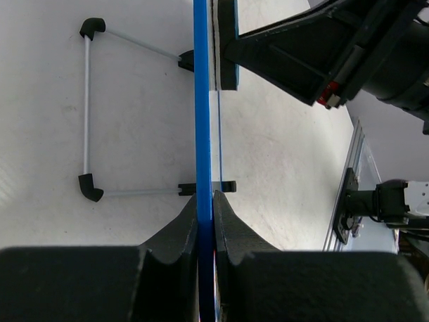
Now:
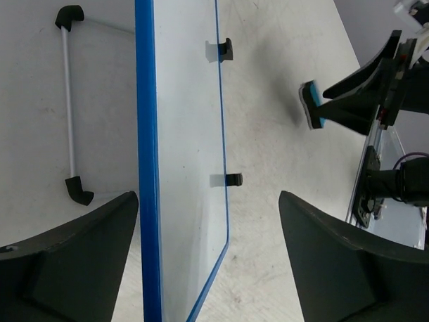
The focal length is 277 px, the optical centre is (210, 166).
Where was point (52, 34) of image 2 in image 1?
[77, 41]
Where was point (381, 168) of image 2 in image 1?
[359, 188]
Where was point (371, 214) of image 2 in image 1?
[350, 231]
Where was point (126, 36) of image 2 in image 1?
[142, 49]
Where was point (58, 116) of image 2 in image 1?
[78, 115]
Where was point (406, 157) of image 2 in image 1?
[381, 180]
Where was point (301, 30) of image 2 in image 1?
hidden
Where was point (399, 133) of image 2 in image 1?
[375, 159]
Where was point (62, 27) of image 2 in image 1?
[86, 36]
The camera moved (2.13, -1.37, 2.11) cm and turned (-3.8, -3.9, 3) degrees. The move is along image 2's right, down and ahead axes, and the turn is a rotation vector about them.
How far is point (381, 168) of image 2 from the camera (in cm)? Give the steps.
In image 1: (359, 188)
Lens distortion: small
Corrected for the turn = (359, 188) rotated by (3.8, 3.9, -3) degrees = (384, 161)
Disparity in y = 161 - 168 = -7 px, too small to triangulate
Depth ~ 71.6 cm
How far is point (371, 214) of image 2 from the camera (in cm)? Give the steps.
In image 1: (350, 231)
Lens distortion: small
Corrected for the turn = (350, 231) rotated by (3.8, 3.9, -3) degrees = (375, 206)
Disparity in y = 206 - 214 = -8 px, too small to triangulate
Depth ~ 64.2 cm
